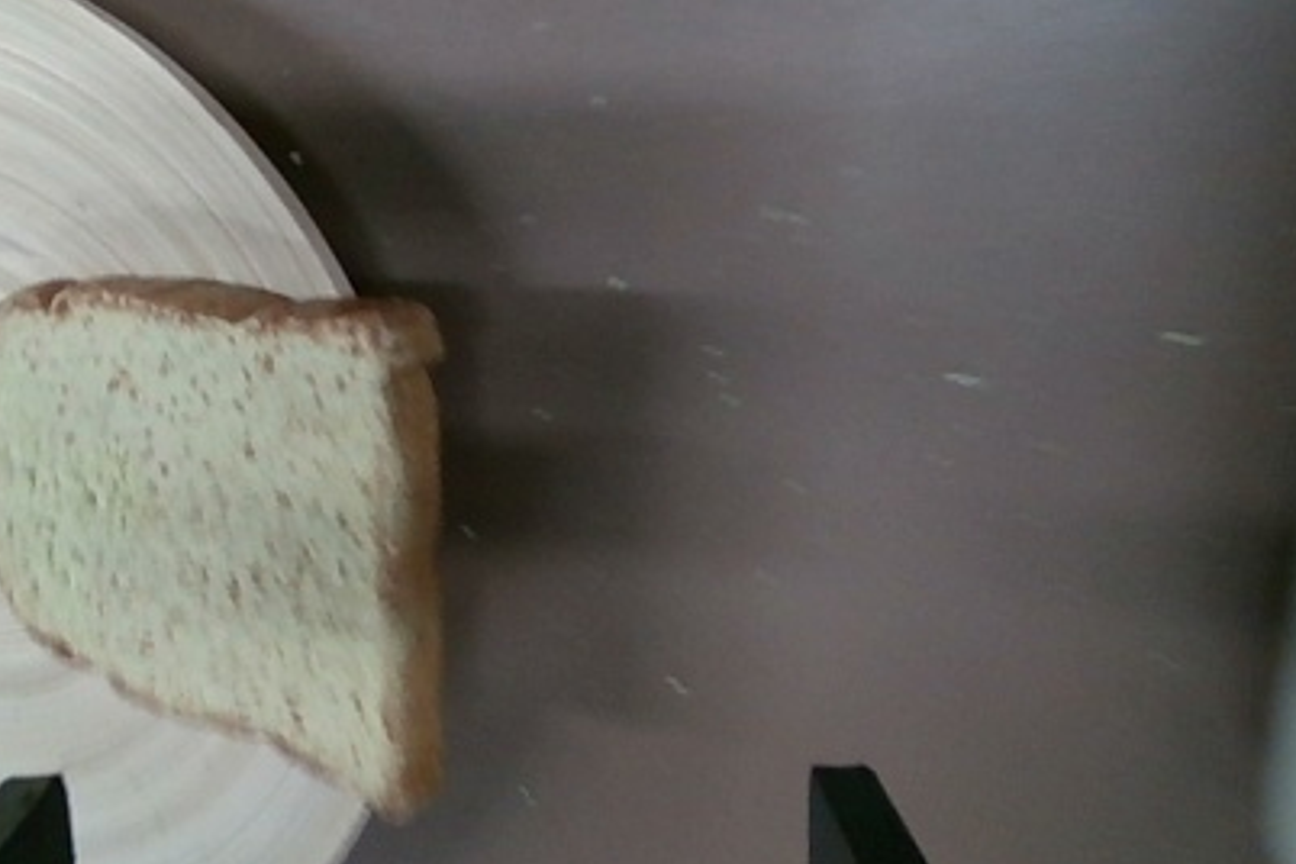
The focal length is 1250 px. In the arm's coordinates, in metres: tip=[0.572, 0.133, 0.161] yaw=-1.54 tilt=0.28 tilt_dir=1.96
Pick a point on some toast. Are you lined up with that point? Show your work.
Toast: pixel (211, 523)
Going straight down, the gripper lands at: (637, 441)
Gap right in the image: about -0.096 m
Gap up in the image: about -0.014 m
Image right, in the arm's axes = (cos(yaw), sin(yaw)) = (cos(-1.54), sin(-1.54)) = (0.031, -1.000)
Image up, in the arm's axes = (-sin(yaw), cos(yaw)) = (1.000, 0.031)
Move = gap right * image right + gap up * image up = -0.096 * (0.031, -1.000) + (-0.014) * (1.000, 0.031) = (-0.017, 0.096) m
Goal = tip + move = (0.572, 0.133) + (-0.017, 0.096) = (0.555, 0.229) m
Length of the move = sqrt((-0.017)^2 + 0.096^2) = 0.097 m
Lined up (within 0.02 m)? 0.097 >= 0.02, so no
